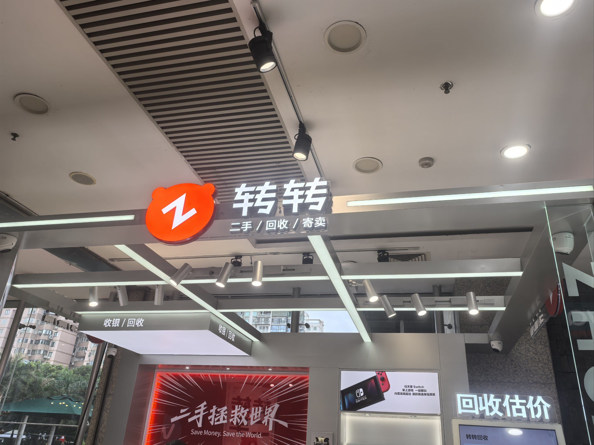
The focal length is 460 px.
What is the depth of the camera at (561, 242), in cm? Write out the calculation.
Endpoints: (563, 232), (563, 254)
True size ≈ 11.2 cm
Apparent size = 254 − 232 = 22 px
Distance from the camera = focal length × true size ÷ apparent size = 460 × 11.2 ÷ 22 = 234.2 cm
